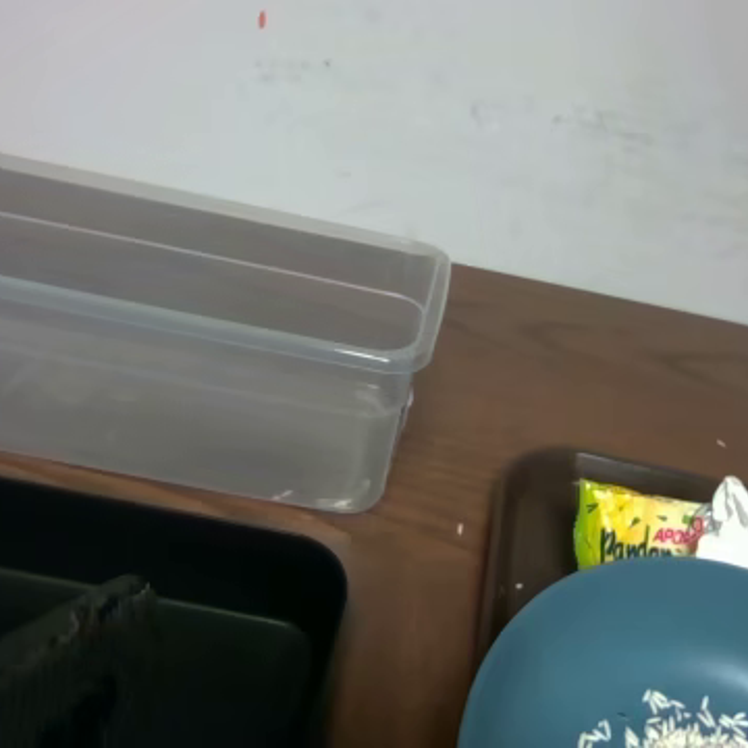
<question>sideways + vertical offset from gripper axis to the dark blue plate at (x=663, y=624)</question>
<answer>Right 8.2 centimeters, down 14.5 centimeters</answer>
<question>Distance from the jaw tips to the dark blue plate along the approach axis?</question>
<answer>13.8 centimeters</answer>
